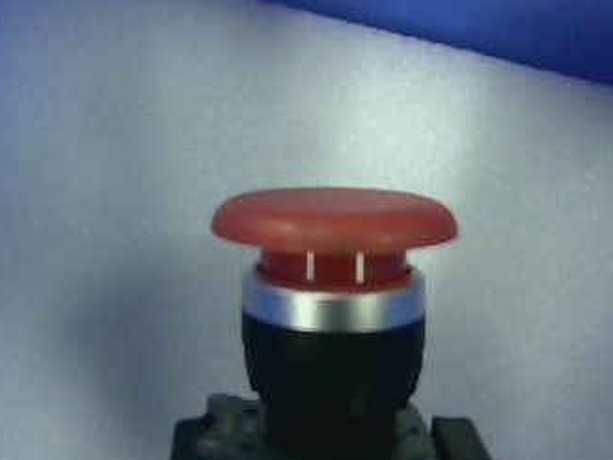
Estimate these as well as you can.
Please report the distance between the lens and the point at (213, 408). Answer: It's 15.2 cm away.
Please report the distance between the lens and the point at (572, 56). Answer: It's 18.0 cm away.
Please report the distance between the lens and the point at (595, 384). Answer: It's 19.6 cm away.
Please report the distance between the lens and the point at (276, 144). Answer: It's 18.7 cm away.
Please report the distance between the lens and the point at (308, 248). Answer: It's 13.8 cm away.
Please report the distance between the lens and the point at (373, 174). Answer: It's 18.9 cm away.
